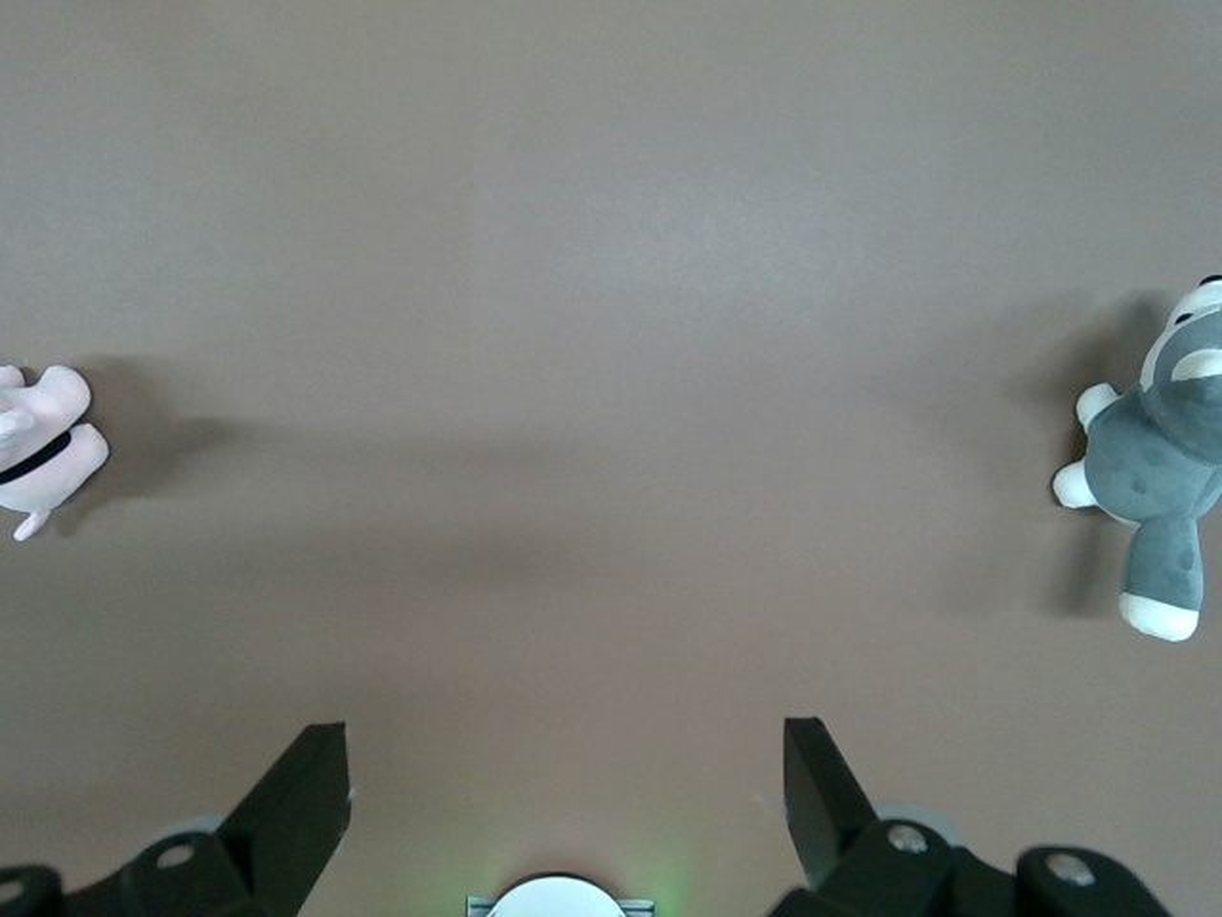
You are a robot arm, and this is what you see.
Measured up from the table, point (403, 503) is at 0.0 cm.
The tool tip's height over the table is 48.9 cm.
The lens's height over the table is 63.9 cm.
